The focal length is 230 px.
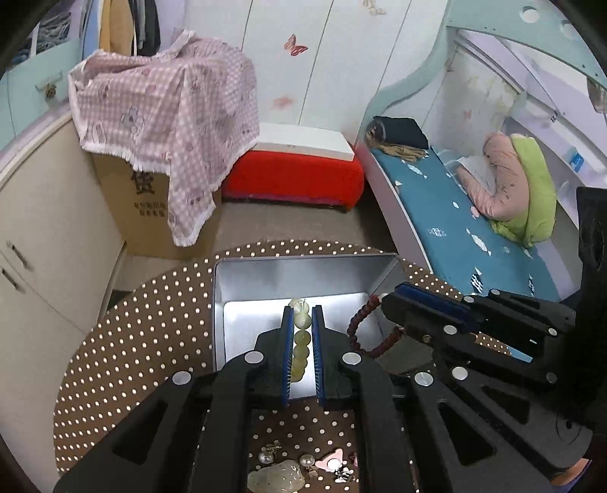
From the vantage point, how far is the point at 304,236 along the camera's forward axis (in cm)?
124.7

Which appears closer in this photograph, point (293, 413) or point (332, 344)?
point (332, 344)

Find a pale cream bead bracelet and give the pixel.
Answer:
(299,345)

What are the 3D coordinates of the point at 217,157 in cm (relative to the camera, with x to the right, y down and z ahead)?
(-30.8, -34.6, 74.6)

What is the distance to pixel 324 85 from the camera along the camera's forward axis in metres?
1.08

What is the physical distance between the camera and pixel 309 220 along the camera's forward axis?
1327mm

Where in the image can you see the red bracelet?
(360, 322)

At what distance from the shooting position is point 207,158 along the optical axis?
26.68 inches

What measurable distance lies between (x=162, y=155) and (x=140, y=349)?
1.871 feet

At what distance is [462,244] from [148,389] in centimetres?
103.9

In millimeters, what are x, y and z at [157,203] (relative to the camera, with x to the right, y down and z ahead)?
(-550, -193, 743)

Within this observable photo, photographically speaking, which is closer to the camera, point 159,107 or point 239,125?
point 159,107

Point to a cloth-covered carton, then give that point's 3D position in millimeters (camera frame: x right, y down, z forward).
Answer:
[151, 159], at (-427, -265, 517)

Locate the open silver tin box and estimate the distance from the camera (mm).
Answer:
(265, 276), 172 mm

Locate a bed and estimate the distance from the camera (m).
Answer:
(455,212), 0.951 m

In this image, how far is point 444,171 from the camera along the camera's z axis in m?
1.22

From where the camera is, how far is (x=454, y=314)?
0.357 ft

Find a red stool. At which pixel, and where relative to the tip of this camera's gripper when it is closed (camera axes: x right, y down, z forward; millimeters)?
(292, 175), offset (-61, -441, 1025)

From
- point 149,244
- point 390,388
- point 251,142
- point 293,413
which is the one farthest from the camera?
point 251,142

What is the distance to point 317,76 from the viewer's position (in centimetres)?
102.9

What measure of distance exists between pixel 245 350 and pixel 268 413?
0.06 m

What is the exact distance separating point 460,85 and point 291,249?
1673 millimetres

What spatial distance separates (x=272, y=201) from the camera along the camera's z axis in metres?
1.36
